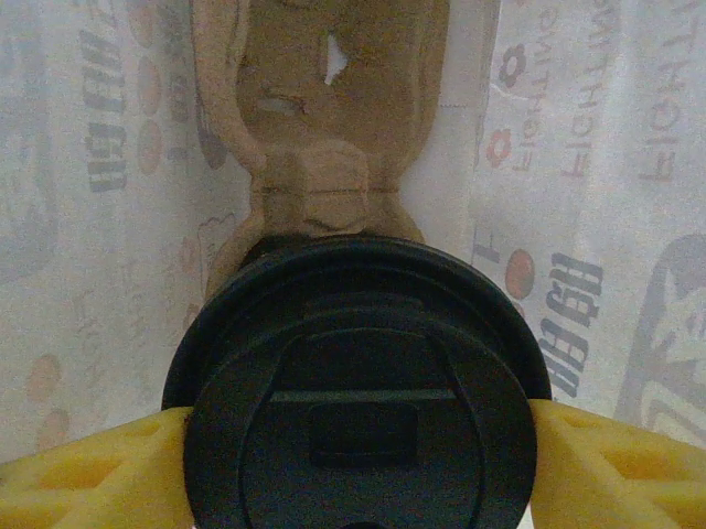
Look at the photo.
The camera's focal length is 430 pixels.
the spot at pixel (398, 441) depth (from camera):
8cm
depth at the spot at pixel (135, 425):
8cm
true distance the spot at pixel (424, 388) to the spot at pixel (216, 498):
4cm
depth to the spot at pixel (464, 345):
7cm
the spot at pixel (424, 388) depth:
8cm
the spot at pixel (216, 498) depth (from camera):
8cm
